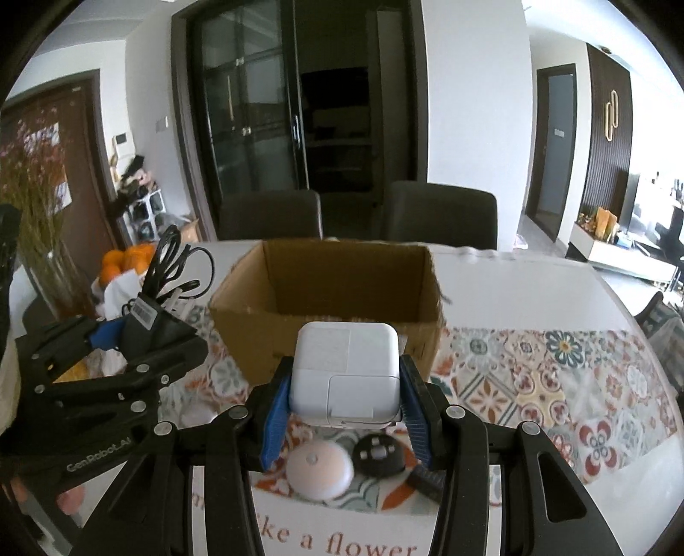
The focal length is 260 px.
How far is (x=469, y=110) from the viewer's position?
1007mm

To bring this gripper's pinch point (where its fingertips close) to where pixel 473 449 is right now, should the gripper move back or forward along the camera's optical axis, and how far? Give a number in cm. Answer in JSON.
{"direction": "back", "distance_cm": 7.2}

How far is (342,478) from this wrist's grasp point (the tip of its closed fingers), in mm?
173

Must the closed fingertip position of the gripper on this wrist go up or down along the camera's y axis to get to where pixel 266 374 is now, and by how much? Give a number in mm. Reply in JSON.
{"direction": "down", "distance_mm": 63}

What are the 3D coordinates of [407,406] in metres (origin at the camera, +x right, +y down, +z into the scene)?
(0.024, 0.043, 0.094)

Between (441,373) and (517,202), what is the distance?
56.26 inches

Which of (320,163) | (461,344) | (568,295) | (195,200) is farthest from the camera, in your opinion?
(320,163)

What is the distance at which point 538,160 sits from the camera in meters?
2.47

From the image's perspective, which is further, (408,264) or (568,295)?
(568,295)

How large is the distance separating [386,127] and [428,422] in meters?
1.66

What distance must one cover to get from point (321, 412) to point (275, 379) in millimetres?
22

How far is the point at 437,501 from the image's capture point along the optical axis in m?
0.20

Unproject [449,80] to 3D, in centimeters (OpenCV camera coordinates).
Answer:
(52.3, -108.0, 92.6)

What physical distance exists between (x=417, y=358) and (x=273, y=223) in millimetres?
651

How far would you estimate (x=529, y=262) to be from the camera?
1.860 feet

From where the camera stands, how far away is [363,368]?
101 mm

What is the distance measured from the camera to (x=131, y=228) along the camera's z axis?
1546mm

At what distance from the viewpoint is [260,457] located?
6.3 centimetres

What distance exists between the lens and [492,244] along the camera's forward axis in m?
0.74

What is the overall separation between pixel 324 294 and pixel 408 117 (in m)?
1.41

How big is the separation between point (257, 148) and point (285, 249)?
4.811 ft

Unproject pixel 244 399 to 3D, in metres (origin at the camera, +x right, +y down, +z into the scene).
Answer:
(-0.140, 0.145, 0.326)

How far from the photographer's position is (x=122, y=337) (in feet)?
0.41

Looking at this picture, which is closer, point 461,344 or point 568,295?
point 461,344

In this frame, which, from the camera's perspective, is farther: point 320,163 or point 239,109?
point 320,163

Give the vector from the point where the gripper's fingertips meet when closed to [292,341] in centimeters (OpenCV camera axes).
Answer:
(-5.3, 0.8, 11.9)

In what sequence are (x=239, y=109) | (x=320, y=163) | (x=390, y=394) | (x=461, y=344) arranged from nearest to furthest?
(x=390, y=394) < (x=461, y=344) < (x=239, y=109) < (x=320, y=163)
